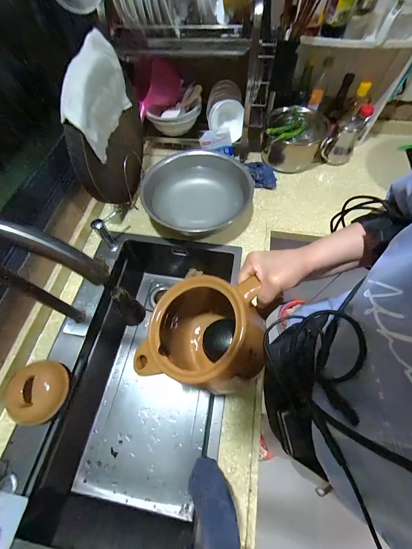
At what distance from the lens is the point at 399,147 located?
34.27 inches

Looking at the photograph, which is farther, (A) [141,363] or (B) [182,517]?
(B) [182,517]

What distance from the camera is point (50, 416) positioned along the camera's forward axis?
49.0 centimetres

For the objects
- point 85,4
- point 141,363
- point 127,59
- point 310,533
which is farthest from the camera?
point 310,533

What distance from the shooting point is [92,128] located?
505 millimetres

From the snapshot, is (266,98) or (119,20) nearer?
(119,20)

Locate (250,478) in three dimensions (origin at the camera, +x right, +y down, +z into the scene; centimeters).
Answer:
(9.0, 41.1, 45.7)

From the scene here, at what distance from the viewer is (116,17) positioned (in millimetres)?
567

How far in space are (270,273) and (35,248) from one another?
28.5cm

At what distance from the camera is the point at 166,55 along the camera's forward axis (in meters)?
0.622

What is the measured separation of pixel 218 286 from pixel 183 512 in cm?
64.6

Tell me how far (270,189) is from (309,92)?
323 mm

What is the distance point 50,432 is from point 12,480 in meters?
0.092

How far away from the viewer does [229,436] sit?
1.600ft

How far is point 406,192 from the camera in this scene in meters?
0.279

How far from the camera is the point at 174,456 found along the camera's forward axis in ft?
2.104

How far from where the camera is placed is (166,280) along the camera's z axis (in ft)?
3.012

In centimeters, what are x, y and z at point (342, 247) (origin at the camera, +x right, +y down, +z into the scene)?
(19.1, -3.8, 31.7)

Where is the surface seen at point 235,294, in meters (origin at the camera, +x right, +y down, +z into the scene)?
(0.045, 0.031, 0.342)

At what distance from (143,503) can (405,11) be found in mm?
1415

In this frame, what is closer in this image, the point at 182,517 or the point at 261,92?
the point at 182,517

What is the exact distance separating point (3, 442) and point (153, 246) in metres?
0.583

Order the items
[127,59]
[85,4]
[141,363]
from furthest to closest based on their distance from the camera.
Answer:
[127,59], [85,4], [141,363]
